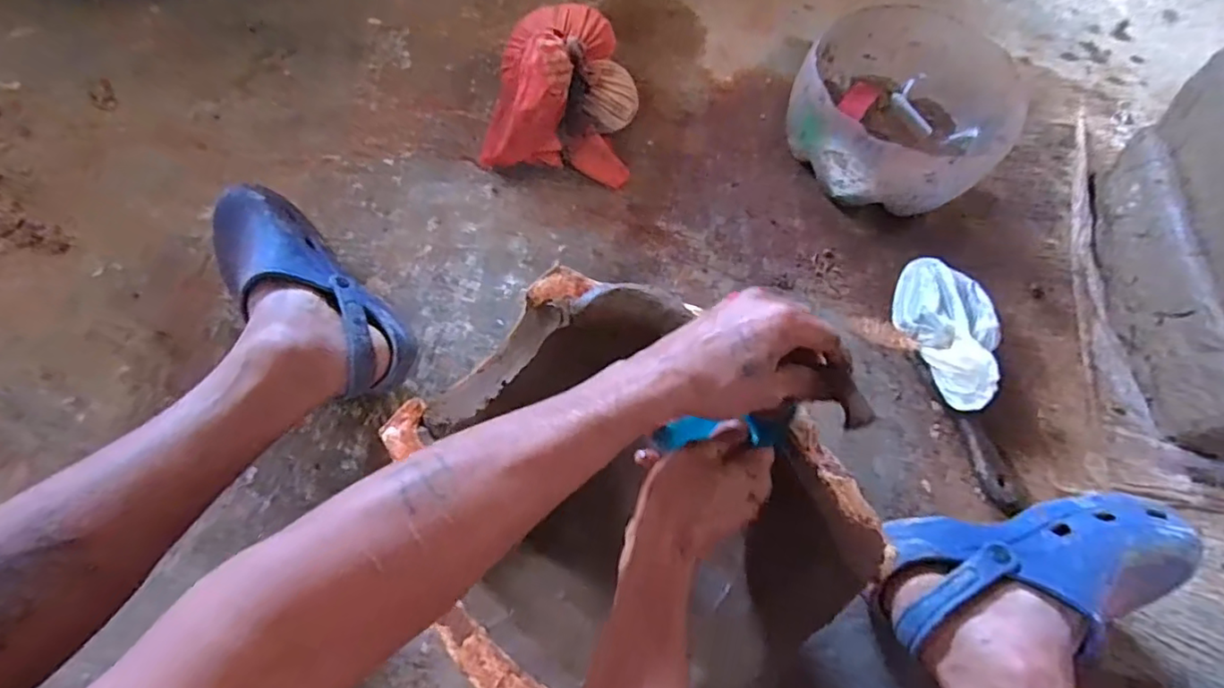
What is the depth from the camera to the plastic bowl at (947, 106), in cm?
72.5
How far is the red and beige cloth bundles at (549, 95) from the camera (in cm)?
71.4
